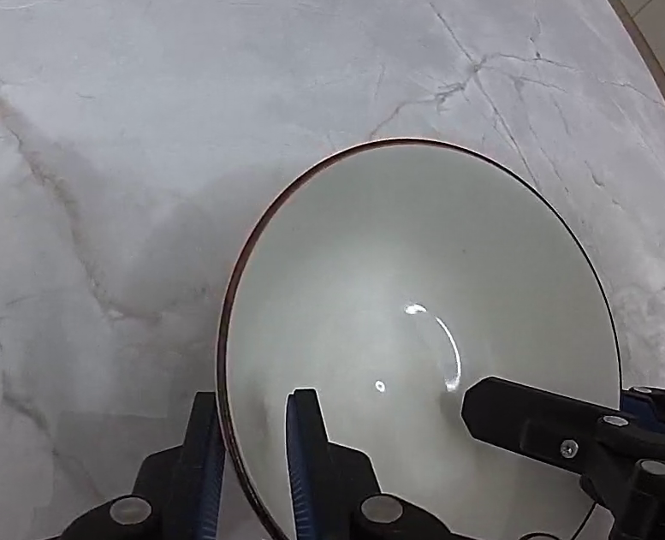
What is the distance between the camera and the point at [377, 420]? A rough figure will do. -> approximately 16 cm
What is the distance between the camera and the point at [128, 54]? A rough figure will do. -> approximately 18 cm
What is the distance between the camera and the point at [215, 229]? A rough figure will do. -> approximately 17 cm
